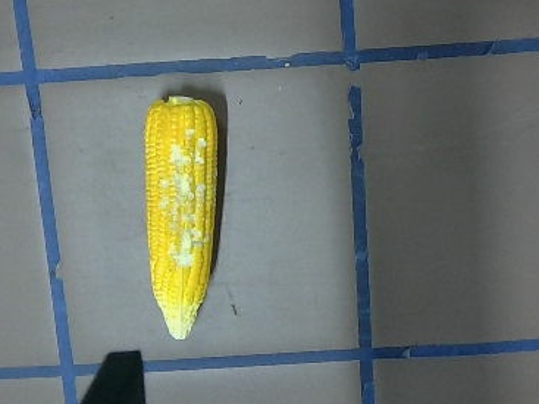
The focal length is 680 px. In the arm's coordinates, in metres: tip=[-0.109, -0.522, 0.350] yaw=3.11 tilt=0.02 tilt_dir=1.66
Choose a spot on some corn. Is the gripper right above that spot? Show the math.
Corn: at (179, 124)
Where the gripper would land: (312, 135)
Error right in the image ≈ -0.092 m
Error up in the image ≈ 0.017 m
Image right, in the arm's axes = (cos(yaw), sin(yaw)) = (cos(3.11), sin(3.11)) = (-1.000, 0.032)
Image up, in the arm's axes = (-sin(yaw), cos(yaw)) = (-0.032, -1.000)
Move = error right × image right + error up × image up = -0.092 × (-1.000, 0.032) + 0.017 × (-0.032, -1.000) = (0.091, -0.020) m
Goal = tip + move = (-0.109, -0.522) + (0.091, -0.020) = (-0.018, -0.542) m
Length of the move = √(0.091² + (-0.020)²) = 0.093 m
Lined up (within 0.02 m)? 0.093 ≥ 0.02, so no
